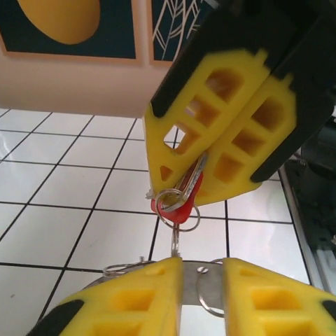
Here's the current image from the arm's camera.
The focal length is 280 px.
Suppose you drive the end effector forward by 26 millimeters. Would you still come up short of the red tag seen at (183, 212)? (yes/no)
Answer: No.
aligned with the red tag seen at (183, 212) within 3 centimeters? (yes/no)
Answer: Yes.
